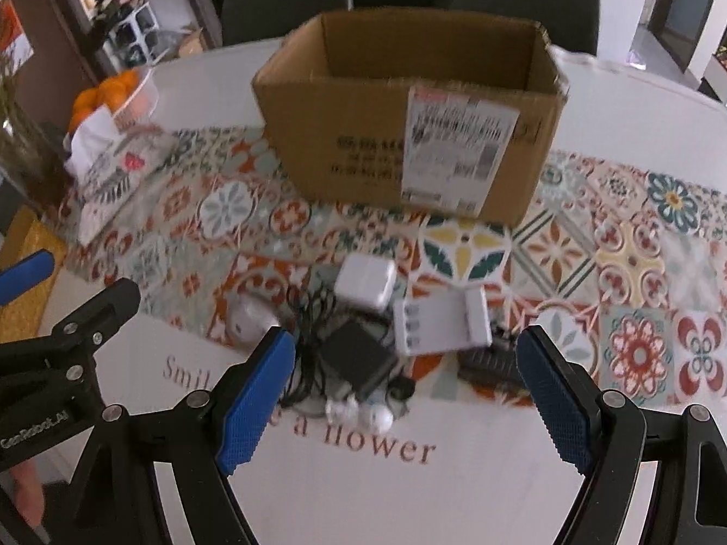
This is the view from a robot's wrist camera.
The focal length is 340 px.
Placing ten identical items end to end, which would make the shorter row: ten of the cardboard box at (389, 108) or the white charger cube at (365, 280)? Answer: the white charger cube
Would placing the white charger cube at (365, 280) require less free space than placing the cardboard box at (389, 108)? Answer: yes
